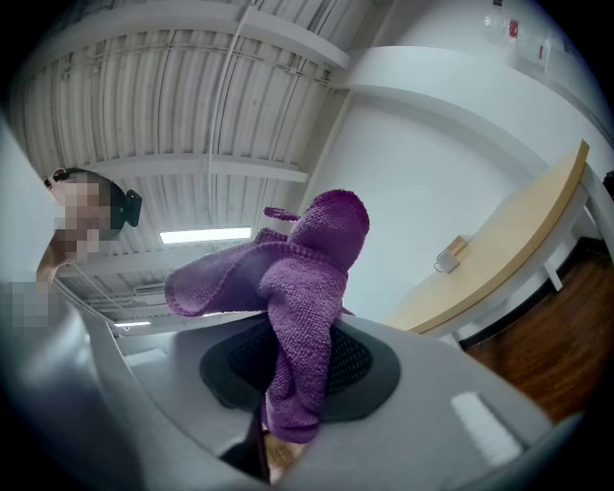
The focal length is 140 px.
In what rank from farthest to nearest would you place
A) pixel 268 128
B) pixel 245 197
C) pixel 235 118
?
pixel 245 197, pixel 268 128, pixel 235 118

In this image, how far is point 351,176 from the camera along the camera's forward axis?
1.594m

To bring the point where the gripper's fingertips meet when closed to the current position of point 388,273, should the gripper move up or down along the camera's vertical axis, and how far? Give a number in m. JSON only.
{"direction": "down", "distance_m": 0.268}

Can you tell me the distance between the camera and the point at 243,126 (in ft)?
4.695

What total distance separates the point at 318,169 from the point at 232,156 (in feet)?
3.862

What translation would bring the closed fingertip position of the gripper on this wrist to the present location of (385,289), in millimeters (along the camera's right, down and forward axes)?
(829, 441, 1273)

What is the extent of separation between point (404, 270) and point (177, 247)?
11.636 ft

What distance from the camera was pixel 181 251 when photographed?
91.83 inches

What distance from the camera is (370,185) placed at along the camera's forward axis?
1404mm

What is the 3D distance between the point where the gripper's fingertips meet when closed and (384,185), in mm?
1528

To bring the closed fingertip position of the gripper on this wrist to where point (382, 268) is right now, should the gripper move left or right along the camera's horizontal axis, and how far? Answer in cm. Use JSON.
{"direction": "right", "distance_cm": 78.8}

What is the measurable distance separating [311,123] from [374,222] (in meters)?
1.646

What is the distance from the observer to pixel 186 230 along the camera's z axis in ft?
5.058

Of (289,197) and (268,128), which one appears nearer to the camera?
(268,128)

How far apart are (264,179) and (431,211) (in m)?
2.179

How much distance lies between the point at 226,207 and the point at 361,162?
2.082 metres

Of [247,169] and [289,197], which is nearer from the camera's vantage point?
[247,169]

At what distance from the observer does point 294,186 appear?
7.934 ft

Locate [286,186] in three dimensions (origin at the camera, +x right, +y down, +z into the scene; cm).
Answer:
(-35.3, -96.3, 241.0)

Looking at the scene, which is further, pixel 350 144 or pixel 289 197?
pixel 289 197

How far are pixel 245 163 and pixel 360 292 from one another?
2.113 metres

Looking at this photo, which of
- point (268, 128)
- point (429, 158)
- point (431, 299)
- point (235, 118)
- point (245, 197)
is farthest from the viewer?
point (245, 197)

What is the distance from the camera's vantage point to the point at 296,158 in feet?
6.853

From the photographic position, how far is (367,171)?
1402mm

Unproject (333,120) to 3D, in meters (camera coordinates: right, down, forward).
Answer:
(0.336, -1.538, 1.505)

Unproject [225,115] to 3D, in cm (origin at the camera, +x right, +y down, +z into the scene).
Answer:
(-94.3, -147.9, 124.4)

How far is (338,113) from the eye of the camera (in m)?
1.424
